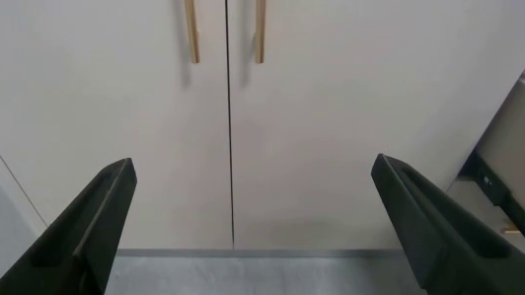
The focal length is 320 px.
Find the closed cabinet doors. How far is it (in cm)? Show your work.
Location: (312, 128)
Endpoints: (232, 124), (487, 124)
Apparent span = 487 − 232 = 255 px
True span ≈ 35.7 cm
Depth = focal length × true span ÷ apparent span = 320 × 35.7 ÷ 255 = 44.8 cm
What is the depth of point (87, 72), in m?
0.377
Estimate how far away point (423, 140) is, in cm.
45.9
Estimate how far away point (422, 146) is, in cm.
46.6
